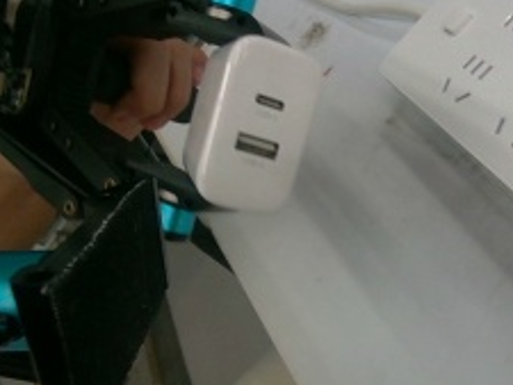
Question: is the white UGREEN plug-in charger located at (263, 78) thinner than 0.018 m across
Answer in JSON.
Answer: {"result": false}

Question: At what distance from the camera does the white UGREEN plug-in charger located at (263, 78) appear in m? Round it. Answer in JSON.
Answer: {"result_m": 0.15}

Question: I'd like the real length of the white UGREEN plug-in charger located at (263, 78), please. Use m. Round it. Answer in JSON.
Answer: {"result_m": 0.05}

